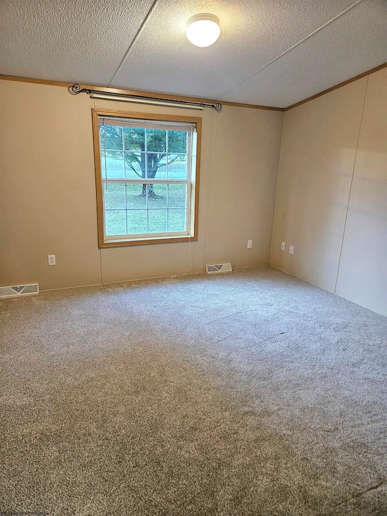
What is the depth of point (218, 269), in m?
4.129
